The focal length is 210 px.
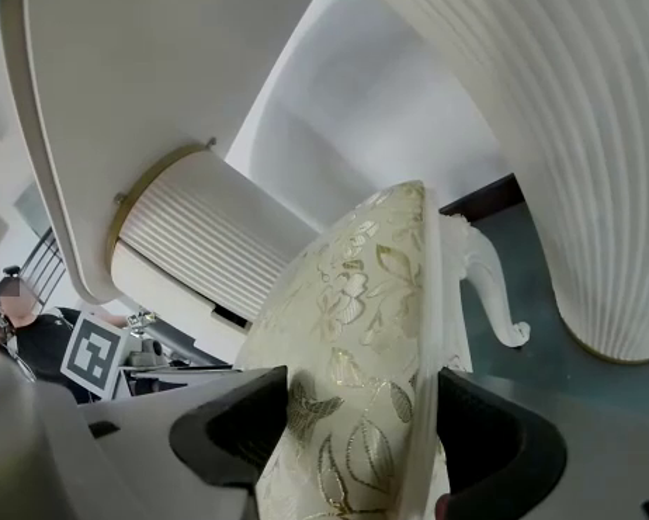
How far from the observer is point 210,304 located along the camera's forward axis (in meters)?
0.379

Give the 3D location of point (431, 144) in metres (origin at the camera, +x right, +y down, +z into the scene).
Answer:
(0.279, -0.318, 0.488)

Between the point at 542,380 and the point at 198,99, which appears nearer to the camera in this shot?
the point at 542,380

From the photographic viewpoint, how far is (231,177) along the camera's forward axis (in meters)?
0.449

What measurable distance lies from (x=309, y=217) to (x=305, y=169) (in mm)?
210

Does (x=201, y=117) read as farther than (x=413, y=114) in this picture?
No

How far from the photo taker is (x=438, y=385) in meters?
0.067

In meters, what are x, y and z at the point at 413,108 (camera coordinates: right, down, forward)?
(0.211, -0.385, 0.442)

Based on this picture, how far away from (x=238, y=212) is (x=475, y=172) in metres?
0.617

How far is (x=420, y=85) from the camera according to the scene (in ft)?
1.286

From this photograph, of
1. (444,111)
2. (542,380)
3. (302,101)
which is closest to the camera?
(542,380)

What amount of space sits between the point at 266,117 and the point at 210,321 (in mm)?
604

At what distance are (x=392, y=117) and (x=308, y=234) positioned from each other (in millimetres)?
378

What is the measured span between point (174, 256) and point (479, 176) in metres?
0.756

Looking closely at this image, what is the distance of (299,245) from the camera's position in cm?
46.8

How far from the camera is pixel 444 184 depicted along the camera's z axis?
0.559 m

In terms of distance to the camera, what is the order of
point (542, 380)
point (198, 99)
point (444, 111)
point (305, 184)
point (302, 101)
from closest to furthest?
point (542, 380)
point (198, 99)
point (444, 111)
point (302, 101)
point (305, 184)

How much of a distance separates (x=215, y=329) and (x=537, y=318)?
2.143 ft

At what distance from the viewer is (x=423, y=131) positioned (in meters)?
0.474

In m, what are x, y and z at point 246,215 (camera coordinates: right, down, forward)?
(-0.158, -0.089, 0.421)

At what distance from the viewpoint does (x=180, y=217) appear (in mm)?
352

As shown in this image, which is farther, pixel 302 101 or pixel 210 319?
pixel 302 101

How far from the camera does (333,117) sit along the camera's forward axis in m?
0.541
